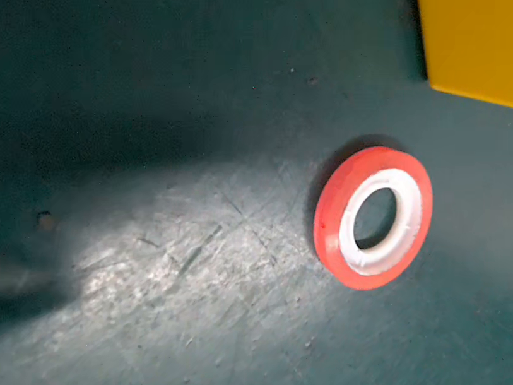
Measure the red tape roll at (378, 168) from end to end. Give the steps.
Physical span: about 4.9 cm
Edge pixels: (340, 281), (404, 153)
Apparent span = sqrt((404 - 340)^2 + (281 - 153)^2) = 143 px
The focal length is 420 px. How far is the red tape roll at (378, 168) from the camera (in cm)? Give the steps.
Depth = focal length * physical span / apparent span = 420 * 4.9 / 143 = 14.4 cm
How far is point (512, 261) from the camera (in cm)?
22.0
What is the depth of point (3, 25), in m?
0.092
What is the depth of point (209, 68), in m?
0.116
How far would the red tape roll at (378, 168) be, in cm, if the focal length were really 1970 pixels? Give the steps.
Depth = focal length * physical span / apparent span = 1970 * 4.9 / 143 = 67.5 cm
